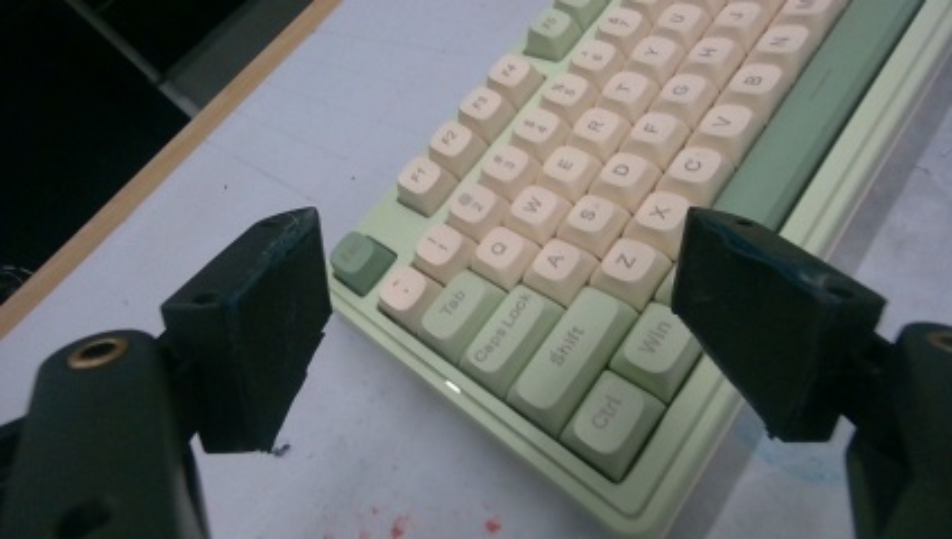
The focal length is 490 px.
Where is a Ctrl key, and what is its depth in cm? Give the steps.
Position in the image: (620, 412)
Edges: (588, 461), (636, 389)
Size in pixels = √((636 − 588)² + (461 − 389)²) = 87 px
Real size ≈ 2.2 cm
Depth = focal length × real size ÷ size in pixels = 490 × 2.2 ÷ 87 = 12.4 cm
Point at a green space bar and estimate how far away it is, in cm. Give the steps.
Position in the image: (769, 185)
Edges: (792, 88), (844, 122)
Size in pixels = √((844 − 792)² + (122 − 88)²) = 62 px
Real size ≈ 1.8 cm
Depth = focal length × real size ÷ size in pixels = 490 × 1.8 ÷ 62 = 14.2 cm
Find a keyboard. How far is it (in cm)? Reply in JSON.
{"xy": [658, 106], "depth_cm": 16.5}
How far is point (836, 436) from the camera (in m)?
0.124
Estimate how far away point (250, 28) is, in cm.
149.4
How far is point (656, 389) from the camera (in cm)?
12.3
